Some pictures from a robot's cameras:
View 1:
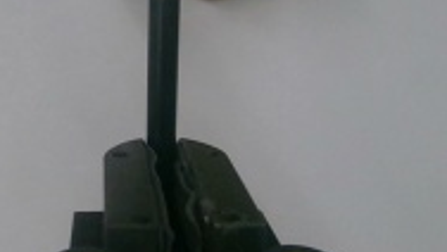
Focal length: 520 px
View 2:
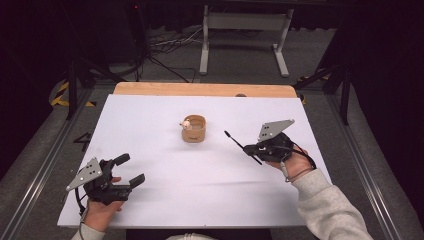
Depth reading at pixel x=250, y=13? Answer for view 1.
approximately 11.3 in

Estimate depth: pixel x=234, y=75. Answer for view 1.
approximately 10.4 in

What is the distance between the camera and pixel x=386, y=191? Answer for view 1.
approximately 10.0 in

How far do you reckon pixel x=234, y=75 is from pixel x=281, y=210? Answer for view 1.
approximately 2.9 in

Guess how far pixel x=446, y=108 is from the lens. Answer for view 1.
approximately 11.3 in

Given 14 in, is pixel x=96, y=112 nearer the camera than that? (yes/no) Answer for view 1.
yes

